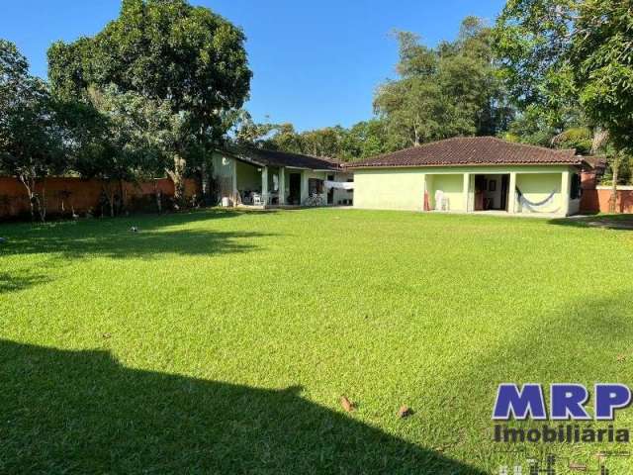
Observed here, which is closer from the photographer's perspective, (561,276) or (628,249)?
(561,276)

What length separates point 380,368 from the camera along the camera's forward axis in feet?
11.2

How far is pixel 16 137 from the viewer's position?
13.9 m

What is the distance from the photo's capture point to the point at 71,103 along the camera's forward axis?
1616cm

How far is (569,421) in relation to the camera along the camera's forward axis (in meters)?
2.77

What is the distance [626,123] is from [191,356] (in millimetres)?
14326

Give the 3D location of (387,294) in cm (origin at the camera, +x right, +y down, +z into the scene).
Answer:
(89, 72, 552)

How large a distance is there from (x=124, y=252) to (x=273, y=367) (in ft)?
20.1

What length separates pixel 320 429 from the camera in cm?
261

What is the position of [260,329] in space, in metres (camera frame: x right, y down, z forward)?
(-0.54, 0.88, 4.21)

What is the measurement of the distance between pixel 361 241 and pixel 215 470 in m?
8.47

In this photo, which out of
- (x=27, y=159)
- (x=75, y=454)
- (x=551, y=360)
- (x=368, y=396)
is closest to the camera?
(x=75, y=454)

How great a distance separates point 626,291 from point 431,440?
4764mm

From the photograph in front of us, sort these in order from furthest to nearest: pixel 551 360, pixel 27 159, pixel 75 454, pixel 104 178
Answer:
pixel 104 178
pixel 27 159
pixel 551 360
pixel 75 454

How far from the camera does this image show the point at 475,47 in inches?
1639

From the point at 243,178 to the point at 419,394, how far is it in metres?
26.8

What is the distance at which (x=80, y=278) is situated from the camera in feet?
20.0

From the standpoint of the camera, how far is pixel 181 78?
2080 cm

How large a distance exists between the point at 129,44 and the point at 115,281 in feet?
57.2

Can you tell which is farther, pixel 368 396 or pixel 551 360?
pixel 551 360

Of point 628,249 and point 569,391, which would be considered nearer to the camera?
point 569,391

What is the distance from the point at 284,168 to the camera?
27.9 m

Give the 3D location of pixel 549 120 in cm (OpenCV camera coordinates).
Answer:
(656, -330, 1229)
